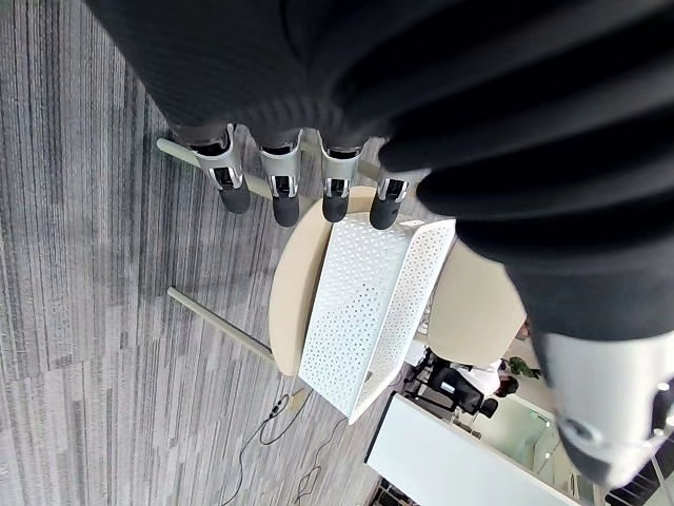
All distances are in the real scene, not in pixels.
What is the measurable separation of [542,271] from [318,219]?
1.602 ft

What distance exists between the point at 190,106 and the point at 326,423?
222.7 centimetres

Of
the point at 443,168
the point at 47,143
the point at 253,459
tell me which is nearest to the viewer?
the point at 443,168

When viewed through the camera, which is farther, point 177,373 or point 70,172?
point 177,373

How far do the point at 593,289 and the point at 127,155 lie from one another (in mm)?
789

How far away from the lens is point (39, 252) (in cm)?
58.9

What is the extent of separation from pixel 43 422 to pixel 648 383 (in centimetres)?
101.8

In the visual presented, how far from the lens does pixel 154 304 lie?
0.807 m

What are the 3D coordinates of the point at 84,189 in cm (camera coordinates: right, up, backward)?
(-49.7, 14.2, -60.6)

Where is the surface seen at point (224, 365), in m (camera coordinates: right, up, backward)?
(-0.395, -0.331, -1.041)

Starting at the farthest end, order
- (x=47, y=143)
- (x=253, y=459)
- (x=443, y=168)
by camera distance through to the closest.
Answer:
(x=253, y=459), (x=47, y=143), (x=443, y=168)

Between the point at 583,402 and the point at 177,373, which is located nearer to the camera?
the point at 583,402

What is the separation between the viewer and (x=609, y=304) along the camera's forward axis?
0.061m

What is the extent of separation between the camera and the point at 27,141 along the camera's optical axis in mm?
515

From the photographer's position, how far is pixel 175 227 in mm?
778

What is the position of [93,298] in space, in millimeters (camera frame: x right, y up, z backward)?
(-552, -76, -695)

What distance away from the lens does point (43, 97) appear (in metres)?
0.507

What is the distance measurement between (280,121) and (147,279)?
847 millimetres

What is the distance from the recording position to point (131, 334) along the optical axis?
2.585 ft

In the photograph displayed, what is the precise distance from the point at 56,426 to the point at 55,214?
19.60 inches

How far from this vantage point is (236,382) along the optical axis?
3.662 feet

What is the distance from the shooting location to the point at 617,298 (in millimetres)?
60
